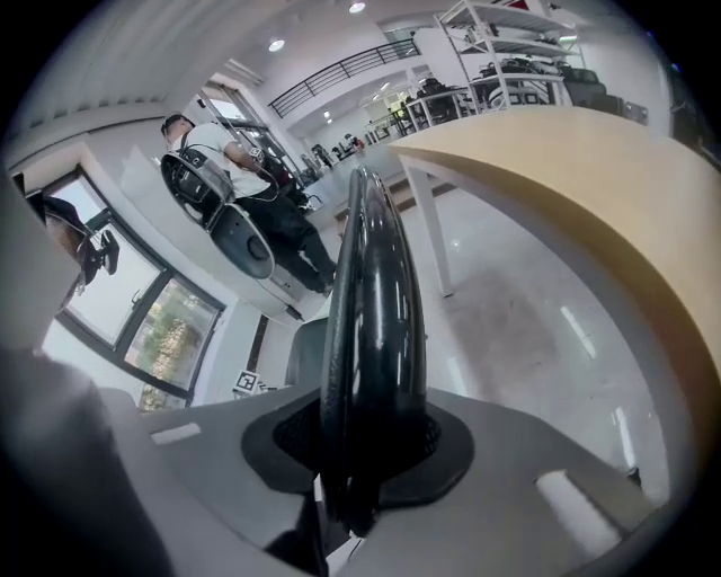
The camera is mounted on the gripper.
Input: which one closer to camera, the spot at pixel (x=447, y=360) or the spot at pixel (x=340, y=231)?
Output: the spot at pixel (x=447, y=360)
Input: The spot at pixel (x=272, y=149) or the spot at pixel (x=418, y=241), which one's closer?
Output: the spot at pixel (x=418, y=241)
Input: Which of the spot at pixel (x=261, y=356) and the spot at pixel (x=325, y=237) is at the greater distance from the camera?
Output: the spot at pixel (x=325, y=237)
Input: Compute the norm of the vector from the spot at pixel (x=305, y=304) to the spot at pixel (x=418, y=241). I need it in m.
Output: approximately 1.11 metres
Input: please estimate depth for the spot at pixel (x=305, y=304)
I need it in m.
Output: approximately 1.51 metres
